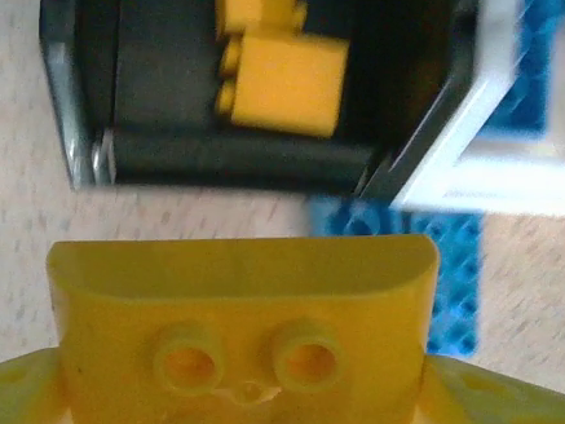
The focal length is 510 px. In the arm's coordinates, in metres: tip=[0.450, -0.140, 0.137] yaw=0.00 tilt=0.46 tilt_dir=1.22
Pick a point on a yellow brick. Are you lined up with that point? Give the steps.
Yellow brick: pixel (242, 340)
Spot straight below the gripper: (242, 381)
Gap right in the picture ≈ -0.003 m
Gap up in the picture ≈ 0.015 m
Picture right, in the arm's axes = (cos(yaw), sin(yaw)) = (cos(0.00), sin(0.00)) = (1.000, 0.000)
Picture up, in the arm's axes = (-sin(yaw), cos(yaw)) = (0.000, 1.000)
Move = gap right · picture right + gap up · picture up = -0.003 · (1.000, 0.000) + 0.015 · (0.000, 1.000) = (-0.003, 0.015) m
Goal = tip + move = (0.450, -0.140) + (-0.003, 0.015) = (0.447, -0.125) m
Length of the move = √((-0.003)² + 0.015²) = 0.015 m
Lined up (within 0.02 m)? 0.015 < 0.02, so yes
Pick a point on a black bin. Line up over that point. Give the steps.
Black bin: pixel (235, 159)
Spot straight below the gripper: (242, 381)
Gap right in the picture ≈ 0.012 m
Gap up in the picture ≈ 0.044 m
Picture right, in the arm's axes = (cos(yaw), sin(yaw)) = (cos(0.00), sin(0.00)) = (1.000, 0.000)
Picture up, in the arm's axes = (-sin(yaw), cos(yaw)) = (0.000, 1.000)
Move = gap right · picture right + gap up · picture up = 0.012 · (1.000, 0.000) + 0.044 · (0.000, 1.000) = (0.012, 0.044) m
Goal = tip + move = (0.450, -0.140) + (0.012, 0.044) = (0.462, -0.096) m
Length of the move = √(0.012² + 0.044²) = 0.046 m
Lined up before the move (within 0.02 m)? 0.046 ≥ 0.02, so no
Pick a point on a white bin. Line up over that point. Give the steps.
White bin: pixel (494, 166)
Spot straight below the gripper: (242, 381)
Gap right in the picture ≈ 0.106 m
Gap up in the picture ≈ 0.042 m
Picture right, in the arm's axes = (cos(yaw), sin(yaw)) = (cos(0.00), sin(0.00)) = (1.000, 0.000)
Picture up, in the arm's axes = (-sin(yaw), cos(yaw)) = (0.000, 1.000)
Move = gap right · picture right + gap up · picture up = 0.106 · (1.000, 0.000) + 0.042 · (0.000, 1.000) = (0.106, 0.042) m
Goal = tip + move = (0.450, -0.140) + (0.106, 0.042) = (0.556, -0.098) m
Length of the move = √(0.106² + 0.042²) = 0.114 m
Lined up before the move (within 0.02 m)? 0.114 ≥ 0.02, so no
